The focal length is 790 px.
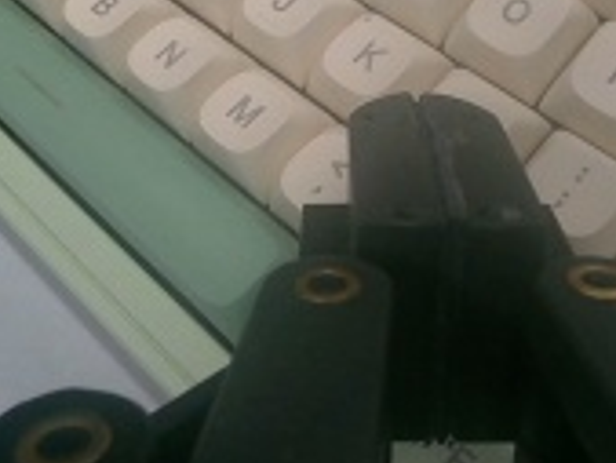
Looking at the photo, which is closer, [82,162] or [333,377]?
[333,377]

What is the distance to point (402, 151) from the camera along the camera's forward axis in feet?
0.298

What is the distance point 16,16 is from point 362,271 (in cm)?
10.1

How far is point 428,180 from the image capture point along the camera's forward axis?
8.5 centimetres

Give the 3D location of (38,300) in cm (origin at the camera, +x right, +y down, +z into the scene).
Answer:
(-5.0, 1.3, 15.2)

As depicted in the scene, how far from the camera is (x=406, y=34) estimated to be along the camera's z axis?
0.121 metres

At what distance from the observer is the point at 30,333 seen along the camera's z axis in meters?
0.150

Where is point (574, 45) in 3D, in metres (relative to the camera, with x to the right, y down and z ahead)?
(0.039, -0.027, 0.113)

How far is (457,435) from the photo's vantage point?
0.274 feet

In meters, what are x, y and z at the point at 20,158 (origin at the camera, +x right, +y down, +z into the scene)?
(-0.049, -0.013, 0.138)

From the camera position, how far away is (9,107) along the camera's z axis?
138 mm

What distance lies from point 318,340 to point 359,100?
0.059 m

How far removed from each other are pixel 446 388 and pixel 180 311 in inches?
1.99

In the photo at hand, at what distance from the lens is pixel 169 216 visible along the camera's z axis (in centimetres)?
12.3

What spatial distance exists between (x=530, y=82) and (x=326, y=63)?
0.103ft

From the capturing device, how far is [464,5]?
120 mm

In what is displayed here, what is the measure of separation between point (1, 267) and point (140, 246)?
0.046m

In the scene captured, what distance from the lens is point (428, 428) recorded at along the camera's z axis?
0.084 metres

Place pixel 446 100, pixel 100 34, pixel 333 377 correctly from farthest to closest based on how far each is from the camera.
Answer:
pixel 100 34 → pixel 446 100 → pixel 333 377

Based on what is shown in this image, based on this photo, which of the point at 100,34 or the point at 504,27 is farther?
the point at 100,34

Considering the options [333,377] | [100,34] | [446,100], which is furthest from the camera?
[100,34]

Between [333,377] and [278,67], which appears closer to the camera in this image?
[333,377]

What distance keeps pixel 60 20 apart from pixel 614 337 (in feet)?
0.372
